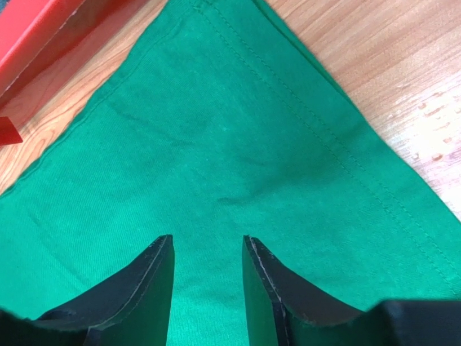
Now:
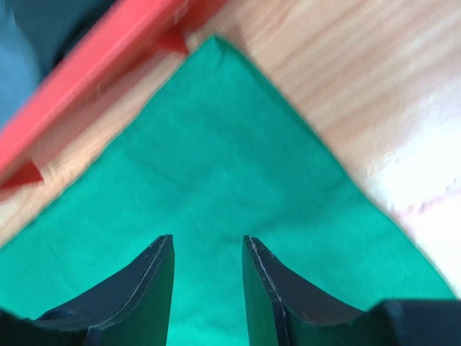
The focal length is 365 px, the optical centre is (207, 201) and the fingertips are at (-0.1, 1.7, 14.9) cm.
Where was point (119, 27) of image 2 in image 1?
out of view
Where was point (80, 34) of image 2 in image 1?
out of view
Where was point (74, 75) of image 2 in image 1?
out of view
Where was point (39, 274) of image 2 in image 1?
[21, 245]
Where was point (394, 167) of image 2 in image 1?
[420, 112]
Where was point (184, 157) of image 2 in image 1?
[178, 108]
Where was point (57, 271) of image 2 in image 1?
[41, 242]
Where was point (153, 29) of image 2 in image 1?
out of view
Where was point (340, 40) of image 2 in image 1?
out of view
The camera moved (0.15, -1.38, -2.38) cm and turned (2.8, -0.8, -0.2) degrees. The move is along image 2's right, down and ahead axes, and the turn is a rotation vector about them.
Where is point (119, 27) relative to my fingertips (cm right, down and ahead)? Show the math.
Match in image 1: out of view, so can't triangulate
Depth ≈ 13.9 cm
Right of the camera = (x - centre x) × depth / focal length = (119 - 207) × 13.9 / 365 = -3.4 cm
Down from the camera = (y - centre y) × depth / focal length = (27 - 201) × 13.9 / 365 = -6.6 cm
From the fingertips = (right, down, depth) - fingertips = (-3.4, -6.6, 13.9) - (-0.1, 1.7, 14.9) = (-3.3, -8.3, -1.0) cm
Between the fingers? no
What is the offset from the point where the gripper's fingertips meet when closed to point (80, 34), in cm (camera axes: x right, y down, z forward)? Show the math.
Match in image 1: out of view, so can't triangulate
Depth ≈ 15.8 cm
Right of the camera = (x - centre x) × depth / focal length = (80 - 207) × 15.8 / 365 = -5.5 cm
Down from the camera = (y - centre y) × depth / focal length = (34 - 201) × 15.8 / 365 = -7.2 cm
From the fingertips = (right, down, depth) - fingertips = (-5.5, -7.2, 15.8) - (-0.1, 1.7, 14.9) = (-5.4, -8.9, 0.9) cm
Between the fingers? no
